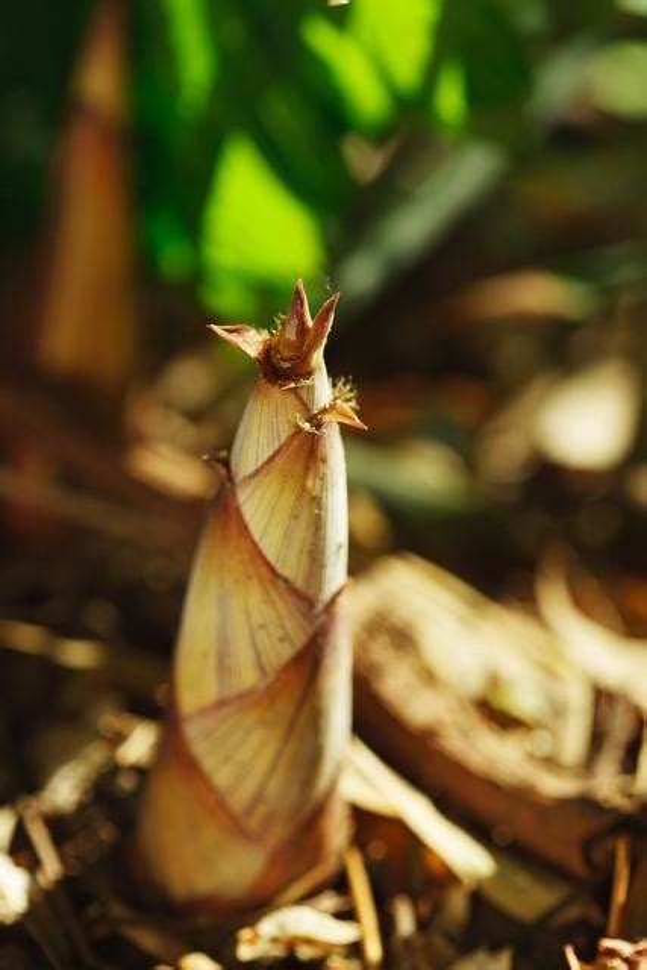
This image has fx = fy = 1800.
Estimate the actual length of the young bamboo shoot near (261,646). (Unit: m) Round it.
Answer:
0.17
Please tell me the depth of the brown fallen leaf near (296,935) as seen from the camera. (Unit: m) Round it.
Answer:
0.53
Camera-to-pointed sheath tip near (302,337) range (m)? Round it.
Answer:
0.46
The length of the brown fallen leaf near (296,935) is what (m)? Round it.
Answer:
0.04
